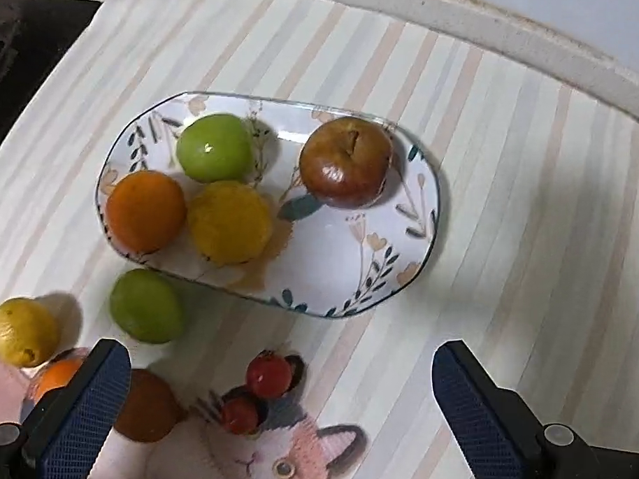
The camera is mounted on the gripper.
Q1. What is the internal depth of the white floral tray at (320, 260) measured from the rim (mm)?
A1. 21 millimetres.

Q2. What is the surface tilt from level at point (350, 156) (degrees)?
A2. 9 degrees.

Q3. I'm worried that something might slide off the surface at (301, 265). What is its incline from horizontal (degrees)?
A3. 9 degrees.

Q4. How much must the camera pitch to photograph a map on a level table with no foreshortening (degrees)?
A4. 18 degrees.

